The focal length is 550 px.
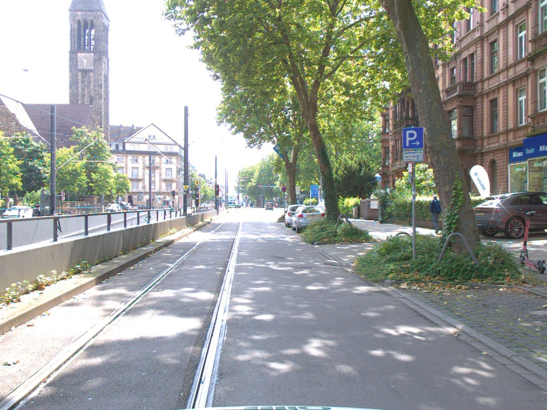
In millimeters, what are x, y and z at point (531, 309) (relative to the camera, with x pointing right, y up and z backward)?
(3664, -1421, -7960)

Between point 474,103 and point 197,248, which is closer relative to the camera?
point 197,248

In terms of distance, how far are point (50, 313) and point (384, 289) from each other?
583 cm

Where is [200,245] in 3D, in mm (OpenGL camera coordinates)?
(-2741, -1455, -20708)

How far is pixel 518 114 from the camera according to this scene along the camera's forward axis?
1326 inches

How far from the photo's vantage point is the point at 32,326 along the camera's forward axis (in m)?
6.85

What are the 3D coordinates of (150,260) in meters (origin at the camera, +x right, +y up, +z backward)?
(-3.33, -1.44, -14.92)

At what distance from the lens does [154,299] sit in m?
8.96

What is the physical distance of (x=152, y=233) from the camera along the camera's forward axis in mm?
19691

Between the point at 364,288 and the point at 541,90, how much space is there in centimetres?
2514

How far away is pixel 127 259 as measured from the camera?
1402cm

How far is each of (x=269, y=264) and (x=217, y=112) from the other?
41.2 meters

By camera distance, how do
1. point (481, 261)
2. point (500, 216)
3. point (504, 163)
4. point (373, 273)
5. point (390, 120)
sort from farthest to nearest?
point (390, 120)
point (504, 163)
point (500, 216)
point (373, 273)
point (481, 261)

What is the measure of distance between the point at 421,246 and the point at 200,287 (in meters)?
4.63

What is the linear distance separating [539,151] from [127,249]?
21.6 m

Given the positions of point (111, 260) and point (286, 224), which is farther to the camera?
point (286, 224)

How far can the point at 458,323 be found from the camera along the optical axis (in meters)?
7.39

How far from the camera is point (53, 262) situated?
377 inches

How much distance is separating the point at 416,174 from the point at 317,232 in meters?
17.7

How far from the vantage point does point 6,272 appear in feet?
25.2

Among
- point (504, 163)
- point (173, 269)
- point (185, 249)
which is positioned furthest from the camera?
point (504, 163)

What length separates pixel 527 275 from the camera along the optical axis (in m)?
10.1

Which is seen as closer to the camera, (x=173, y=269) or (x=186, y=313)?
(x=186, y=313)
